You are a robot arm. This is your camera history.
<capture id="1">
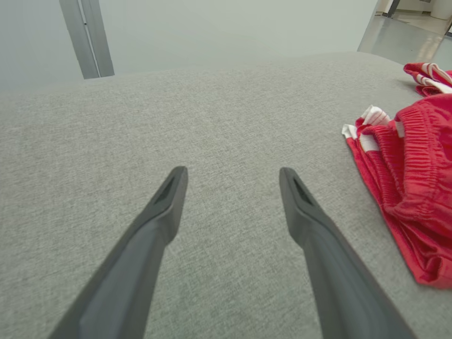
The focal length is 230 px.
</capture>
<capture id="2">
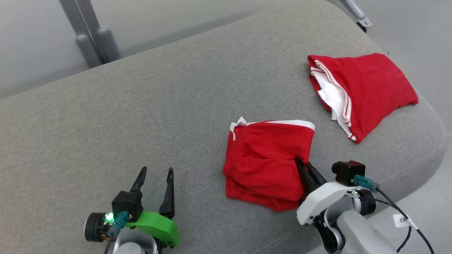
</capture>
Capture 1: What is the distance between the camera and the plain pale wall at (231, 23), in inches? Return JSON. {"answer_in": 24.2}
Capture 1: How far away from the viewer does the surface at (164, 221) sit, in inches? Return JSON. {"answer_in": 3.0}
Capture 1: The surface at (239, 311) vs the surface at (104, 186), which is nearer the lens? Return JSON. {"answer": "surface at (239, 311)"}
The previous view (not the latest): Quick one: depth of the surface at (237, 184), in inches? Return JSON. {"answer_in": 6.8}
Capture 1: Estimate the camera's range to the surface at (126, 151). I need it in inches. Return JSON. {"answer_in": 7.4}
